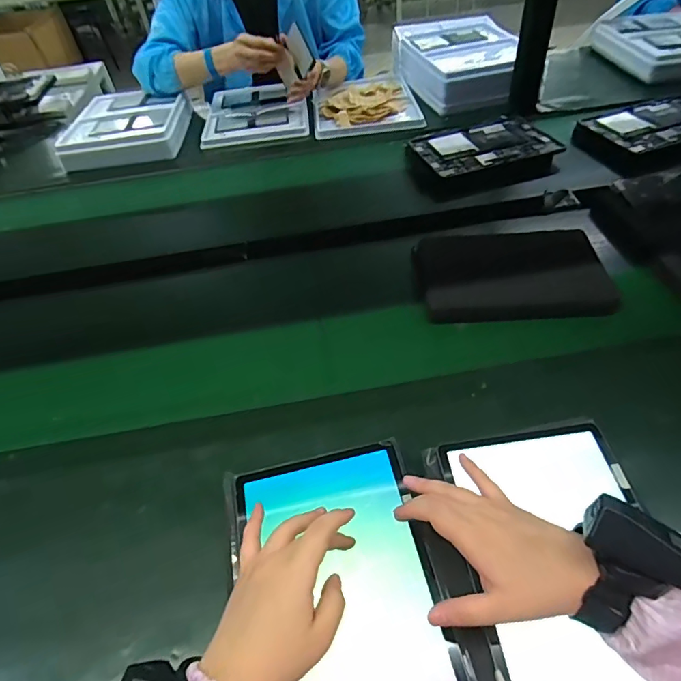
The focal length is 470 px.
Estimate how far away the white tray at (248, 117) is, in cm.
115.1
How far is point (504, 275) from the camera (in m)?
0.646
